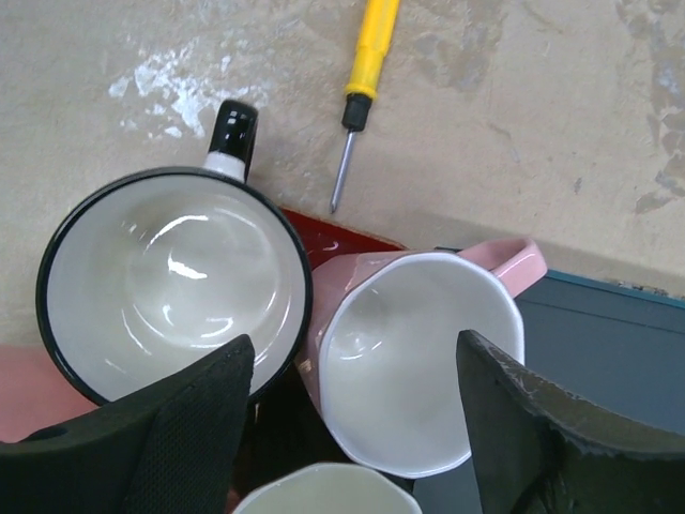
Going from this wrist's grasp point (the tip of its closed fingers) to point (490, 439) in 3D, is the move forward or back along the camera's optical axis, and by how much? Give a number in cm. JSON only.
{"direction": "back", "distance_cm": 4.8}

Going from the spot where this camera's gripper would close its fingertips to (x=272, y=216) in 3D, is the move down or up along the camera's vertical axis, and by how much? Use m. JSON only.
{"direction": "up", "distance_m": 0.042}

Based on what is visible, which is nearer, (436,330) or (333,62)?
(436,330)

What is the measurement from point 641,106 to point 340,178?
22.7 centimetres

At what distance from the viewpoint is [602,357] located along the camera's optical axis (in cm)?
26.6

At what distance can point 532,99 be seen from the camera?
0.292 meters

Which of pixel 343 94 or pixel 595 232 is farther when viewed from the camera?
pixel 595 232

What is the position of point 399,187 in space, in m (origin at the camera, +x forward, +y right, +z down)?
(0.279, 0.035, -0.042)

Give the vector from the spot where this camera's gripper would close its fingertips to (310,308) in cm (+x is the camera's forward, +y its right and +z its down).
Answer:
(3.2, -1.7, -0.6)

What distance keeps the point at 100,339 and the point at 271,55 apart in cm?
17.0

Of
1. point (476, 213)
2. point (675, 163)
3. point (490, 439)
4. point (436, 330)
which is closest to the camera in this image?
point (490, 439)

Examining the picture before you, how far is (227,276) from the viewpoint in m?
0.255

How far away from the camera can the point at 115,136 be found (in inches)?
9.73

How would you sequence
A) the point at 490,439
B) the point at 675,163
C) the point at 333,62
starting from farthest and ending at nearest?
the point at 675,163 → the point at 333,62 → the point at 490,439

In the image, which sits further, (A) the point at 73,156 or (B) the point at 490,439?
(A) the point at 73,156

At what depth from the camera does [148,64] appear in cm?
24.8

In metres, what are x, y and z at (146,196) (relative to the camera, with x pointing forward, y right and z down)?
(0.168, -0.069, -0.021)

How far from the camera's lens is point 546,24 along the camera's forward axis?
291 mm

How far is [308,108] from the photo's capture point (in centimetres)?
26.5

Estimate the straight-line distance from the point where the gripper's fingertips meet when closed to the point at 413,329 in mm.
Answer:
88

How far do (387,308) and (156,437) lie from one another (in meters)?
0.171

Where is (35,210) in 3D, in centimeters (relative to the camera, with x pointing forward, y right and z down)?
(24.2, -15.3, -2.3)

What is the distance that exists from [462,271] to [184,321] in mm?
157

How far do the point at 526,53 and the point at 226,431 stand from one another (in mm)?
287

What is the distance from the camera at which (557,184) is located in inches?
11.83

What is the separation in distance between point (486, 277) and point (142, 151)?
0.189 metres

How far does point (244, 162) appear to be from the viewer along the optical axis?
0.589 feet
